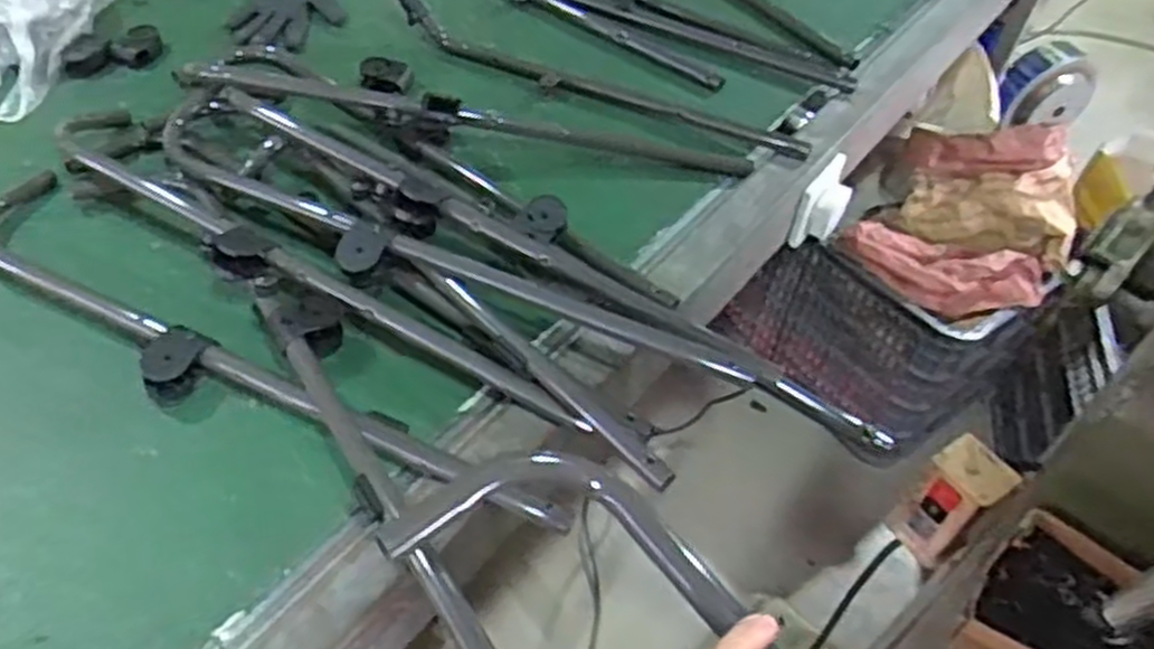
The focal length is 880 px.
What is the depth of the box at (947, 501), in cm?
70.4
